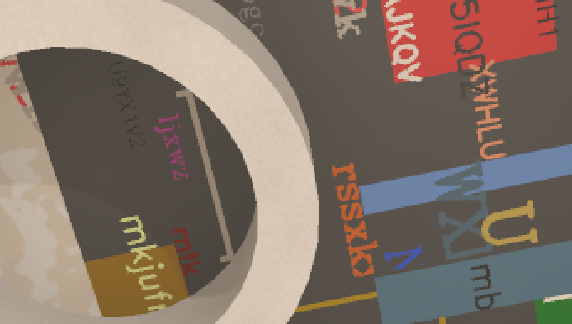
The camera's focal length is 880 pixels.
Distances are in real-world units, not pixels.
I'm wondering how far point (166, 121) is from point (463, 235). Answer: 78 mm
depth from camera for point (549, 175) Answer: 212 mm
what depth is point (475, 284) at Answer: 222 mm
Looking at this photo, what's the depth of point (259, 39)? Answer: 198 mm
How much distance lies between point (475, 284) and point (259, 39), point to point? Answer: 83 mm
